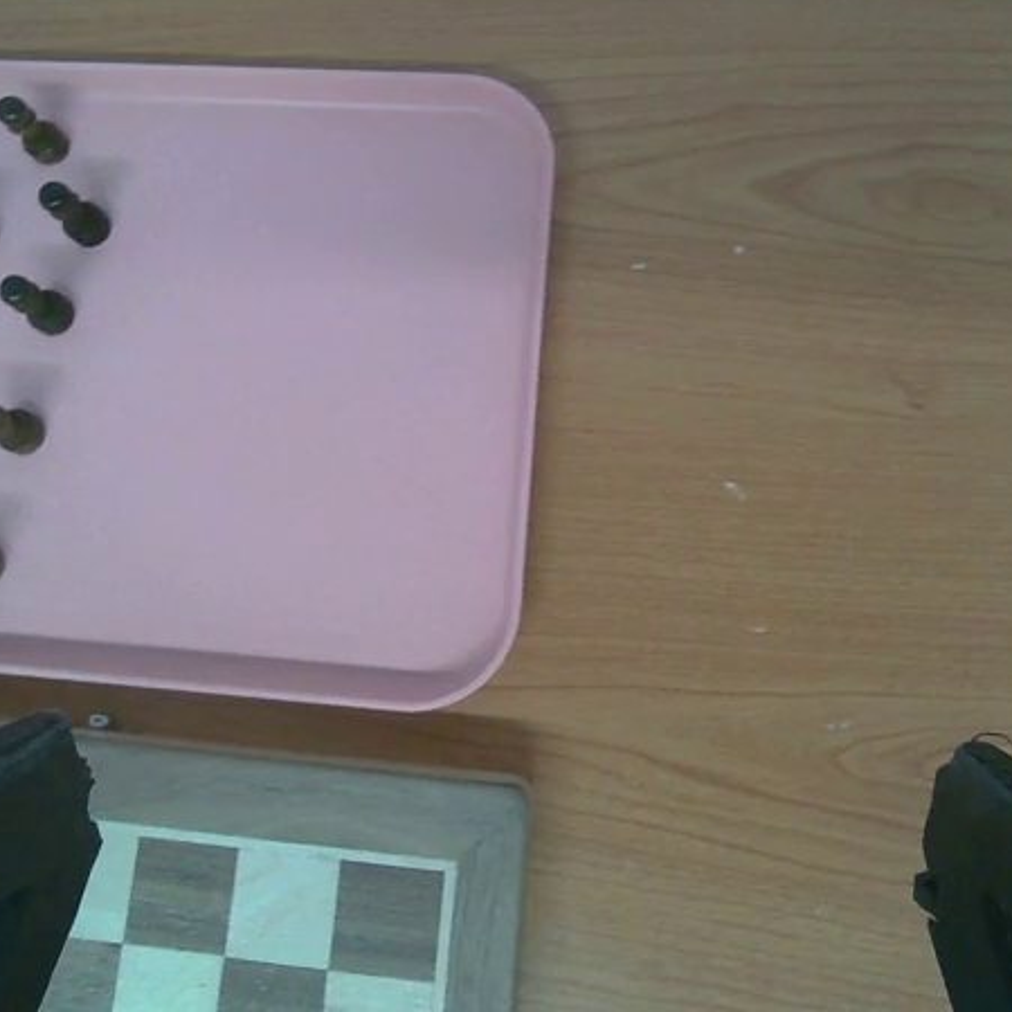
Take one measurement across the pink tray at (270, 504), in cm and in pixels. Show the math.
Physical size ≈ 22.3 cm
Edge pixels: (150, 685), (170, 67)
Size in the image = sqrt((170 - 150)^2 + (685 - 67)^2) = 618 px
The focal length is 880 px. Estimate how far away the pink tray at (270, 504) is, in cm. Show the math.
Distance = focal length * physical size / size in the image = 880 * 22.3 / 618 = 31.8 cm
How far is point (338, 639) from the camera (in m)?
0.290
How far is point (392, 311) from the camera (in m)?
0.311
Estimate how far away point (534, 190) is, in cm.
31.6
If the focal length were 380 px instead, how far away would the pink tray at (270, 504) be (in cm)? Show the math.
Distance = focal length * physical size / size in the image = 380 * 22.3 / 618 = 13.7 cm
